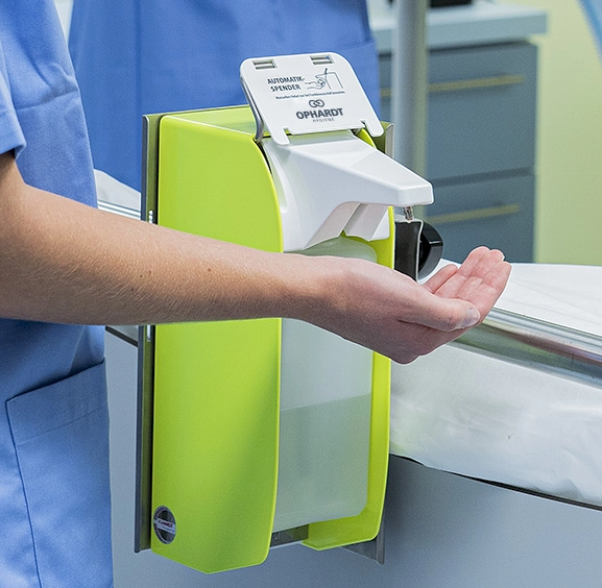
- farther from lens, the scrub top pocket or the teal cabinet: the teal cabinet
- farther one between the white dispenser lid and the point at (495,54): the point at (495,54)
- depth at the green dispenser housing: 44.5 in
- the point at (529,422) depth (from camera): 46.4 in
